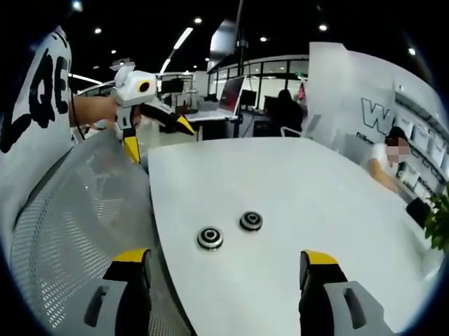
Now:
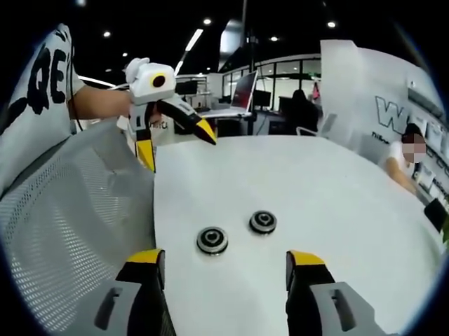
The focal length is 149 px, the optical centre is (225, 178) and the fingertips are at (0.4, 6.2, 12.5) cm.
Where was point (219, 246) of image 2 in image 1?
[216, 242]
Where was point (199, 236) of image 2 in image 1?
[199, 233]
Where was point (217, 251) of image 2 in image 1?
[214, 247]
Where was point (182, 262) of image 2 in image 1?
[184, 256]
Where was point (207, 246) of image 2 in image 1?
[206, 242]
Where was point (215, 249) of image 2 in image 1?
[213, 245]
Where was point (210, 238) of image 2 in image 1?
[208, 235]
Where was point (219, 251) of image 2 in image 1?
[216, 247]
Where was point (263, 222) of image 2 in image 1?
[251, 221]
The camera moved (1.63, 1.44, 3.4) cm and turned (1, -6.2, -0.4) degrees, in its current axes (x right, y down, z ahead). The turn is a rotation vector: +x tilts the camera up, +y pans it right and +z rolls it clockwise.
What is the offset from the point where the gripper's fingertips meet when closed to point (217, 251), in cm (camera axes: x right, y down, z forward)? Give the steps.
In image 1: (214, 247)
Lens distortion: small
With the camera's turn undone = (214, 247) rotated by (-1, 6.2, 0.4) degrees = (230, 250)
Parallax in x = 230 - 217 = 13 px
Pixels from centre = 230 - 225 = 5 px
Depth = (focal length * move right - pixels from centre * move ahead) / parallax = (149 * 1.63 - 5 * 3.4) / 13 = (242.87 - 17) / 13 = 225.87 / 13 = 17.4 cm
Right of the camera ~ -1.1 cm
Down from the camera ~ 9.4 cm
Offset = (right, down, depth) - fingertips = (-1.1, 9.4, 17.4) - (0.4, 6.2, 12.5) = (-1.5, 3.2, 4.9) cm
If I closed now, would that point be between the fingertips? no
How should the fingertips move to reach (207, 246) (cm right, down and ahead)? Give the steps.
In image 1: (206, 242)
Lens distortion: small
With the camera's turn undone = (206, 242) rotated by (-1, 6.2, 0.4) degrees = (222, 244)
Parallax in x = 222 - 207 = 15 px
Pixels from centre = 222 - 225 = -3 px
Depth = (focal length * move right - pixels from centre * move ahead) / parallax = (149 * 1.63 - (-3) * 3.4) / 15 = (242.87 - (-10.2)) / 15 = 253.07 / 15 = 16.9 cm
Right of the camera ~ -2.3 cm
Down from the camera ~ 8.4 cm
Offset = (right, down, depth) - fingertips = (-2.3, 8.4, 16.9) - (0.4, 6.2, 12.5) = (-2.7, 2.2, 4.4) cm
If I closed now, would that point be between the fingertips? no
